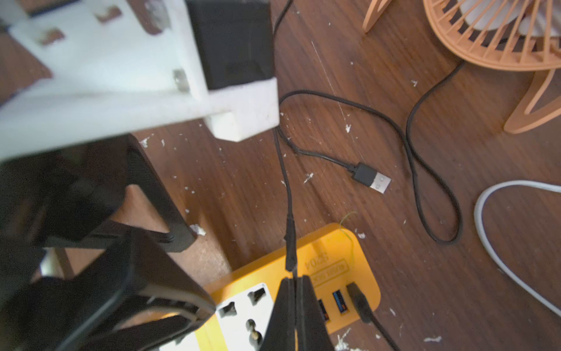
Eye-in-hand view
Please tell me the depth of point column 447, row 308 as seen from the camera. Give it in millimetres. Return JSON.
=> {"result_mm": 142}
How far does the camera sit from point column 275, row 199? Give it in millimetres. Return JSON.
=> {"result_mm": 155}
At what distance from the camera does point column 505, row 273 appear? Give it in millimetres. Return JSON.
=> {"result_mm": 143}
